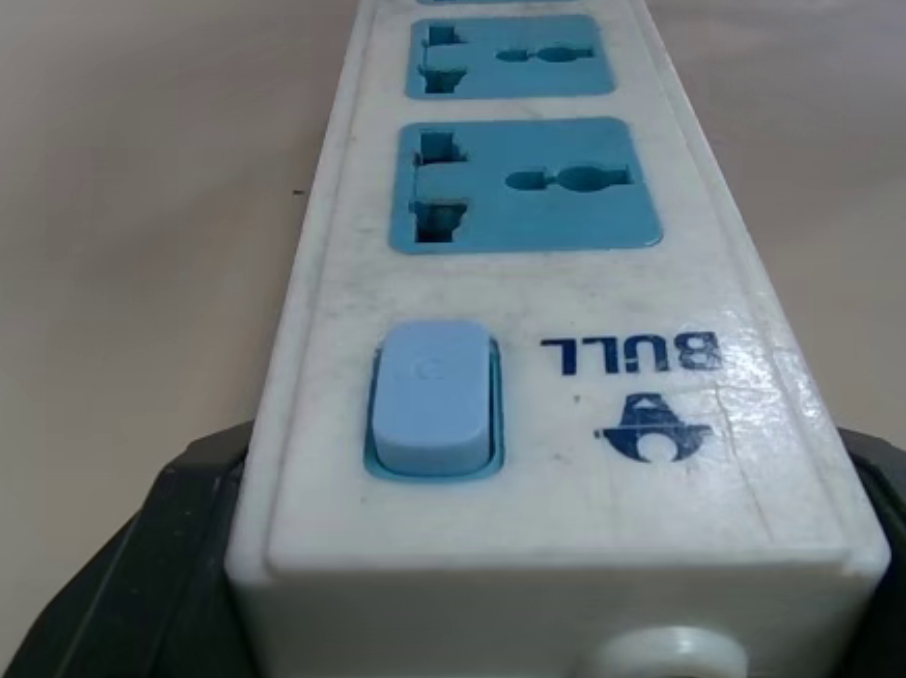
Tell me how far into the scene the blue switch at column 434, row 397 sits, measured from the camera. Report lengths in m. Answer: approximately 0.075 metres
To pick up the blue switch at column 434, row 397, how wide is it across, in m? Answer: approximately 0.011 metres
